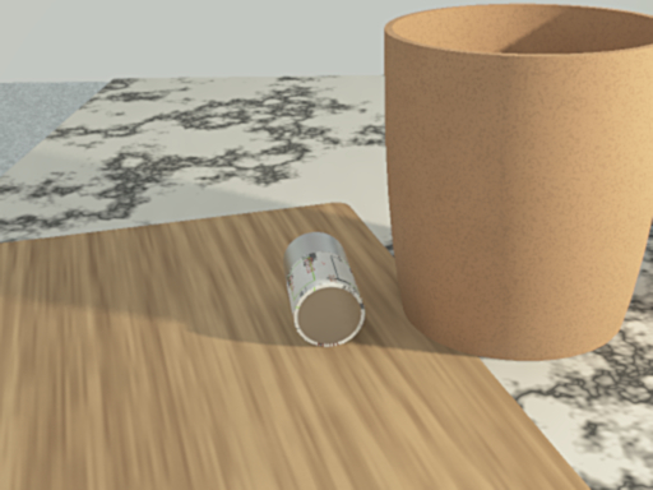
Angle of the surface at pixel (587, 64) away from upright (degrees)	0 deg
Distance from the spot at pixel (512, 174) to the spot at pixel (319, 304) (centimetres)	10.7 centimeters
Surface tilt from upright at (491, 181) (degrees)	2 deg
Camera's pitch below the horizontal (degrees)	24 deg
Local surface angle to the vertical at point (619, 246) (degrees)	5 deg
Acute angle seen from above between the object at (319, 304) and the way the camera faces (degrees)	7 deg
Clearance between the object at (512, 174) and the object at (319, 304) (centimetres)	2.1 centimeters
